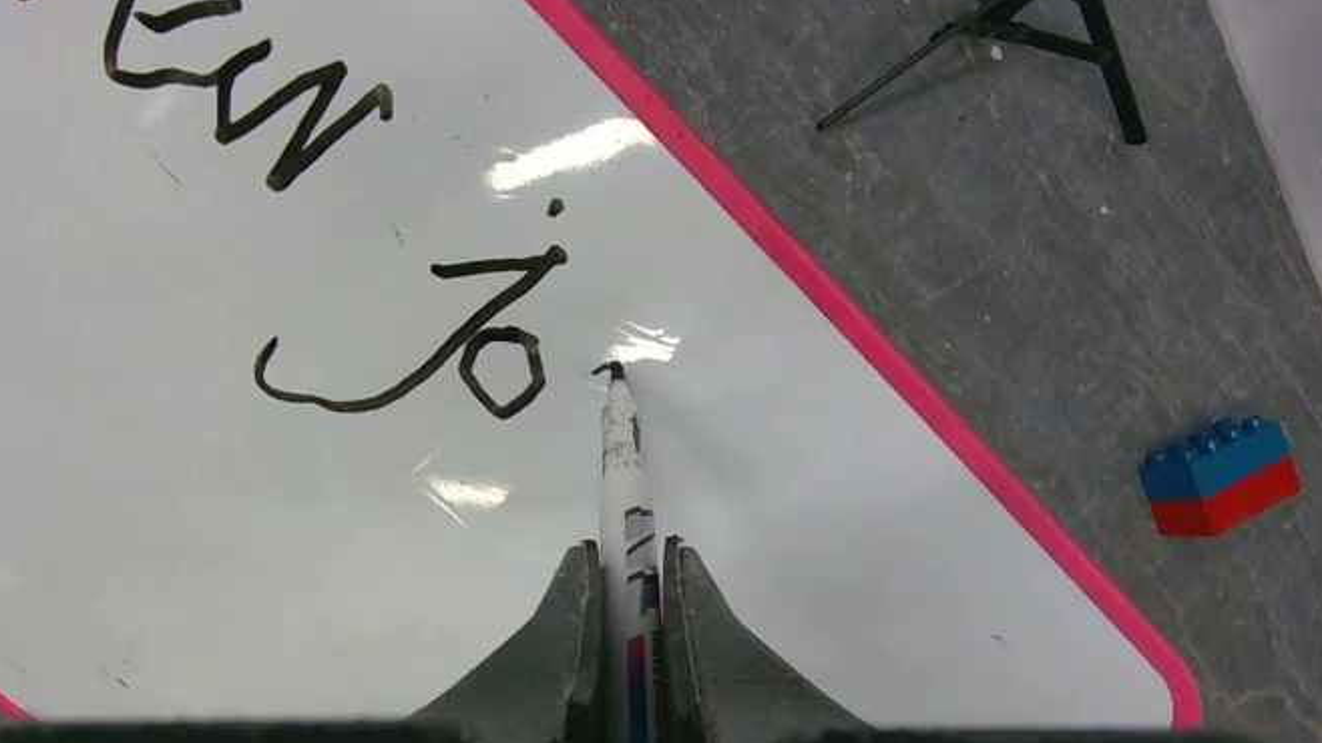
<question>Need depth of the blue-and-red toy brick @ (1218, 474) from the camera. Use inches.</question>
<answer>16.6</answer>
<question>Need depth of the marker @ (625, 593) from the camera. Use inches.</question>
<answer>4.6</answer>
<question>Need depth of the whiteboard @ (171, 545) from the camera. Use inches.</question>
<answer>9.2</answer>
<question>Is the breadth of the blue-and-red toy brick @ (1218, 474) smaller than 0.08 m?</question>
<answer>Yes.</answer>
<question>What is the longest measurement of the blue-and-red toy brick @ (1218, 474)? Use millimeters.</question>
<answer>72</answer>
